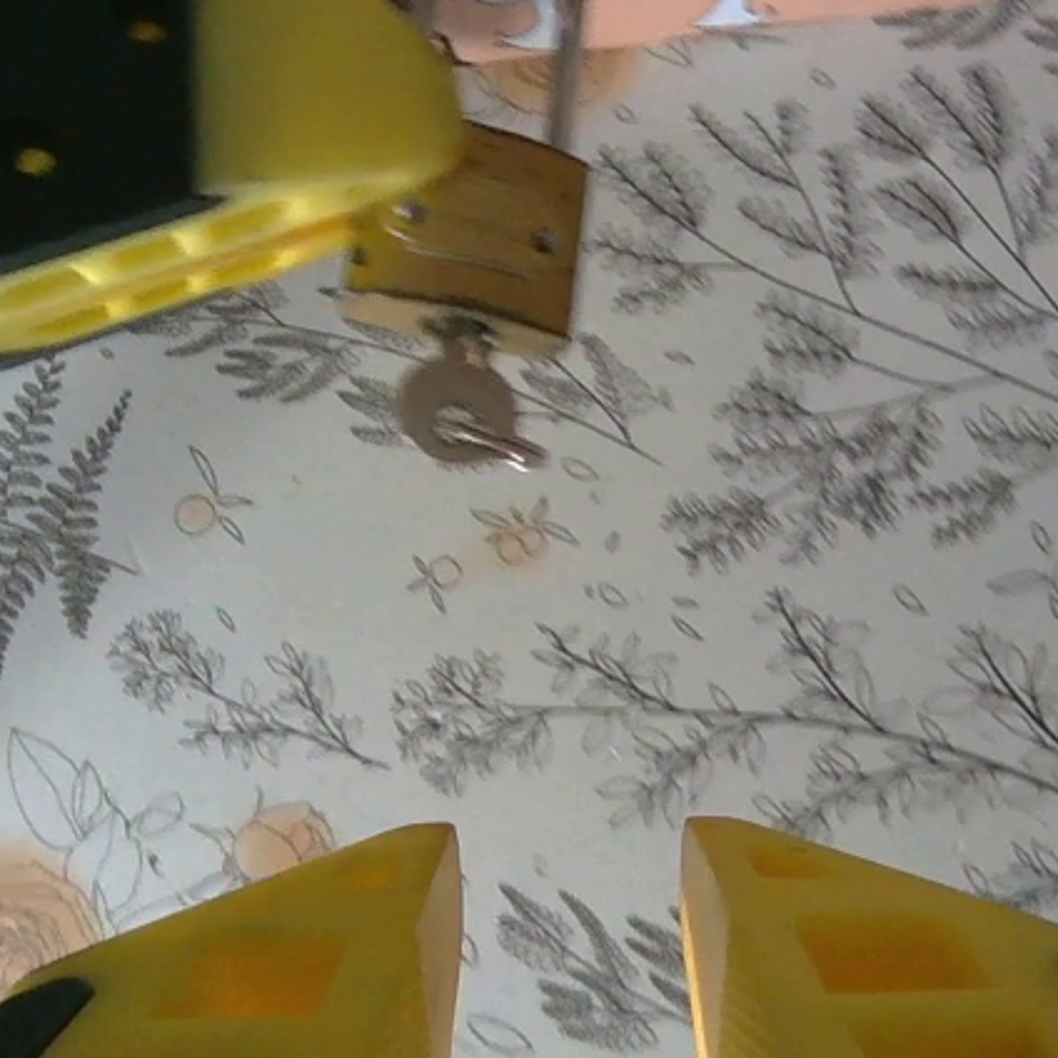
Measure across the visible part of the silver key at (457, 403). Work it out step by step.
Actual span ≈ 1.4 cm
Opposite edges: (403, 429), (505, 382)
Span in pixels = √((505 − 403)² + (429 − 382)²) = 112 px
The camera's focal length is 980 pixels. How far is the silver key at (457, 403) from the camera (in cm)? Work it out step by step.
Depth = focal length × actual span / span in pixels = 980 × 1.4 / 112 = 12.2 cm
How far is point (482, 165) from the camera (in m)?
0.12
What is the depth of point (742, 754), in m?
0.16
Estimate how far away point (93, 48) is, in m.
0.09
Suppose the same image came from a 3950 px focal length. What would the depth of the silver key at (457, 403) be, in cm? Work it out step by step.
Depth = focal length × actual span / span in pixels = 3950 × 1.4 / 112 = 49.4 cm
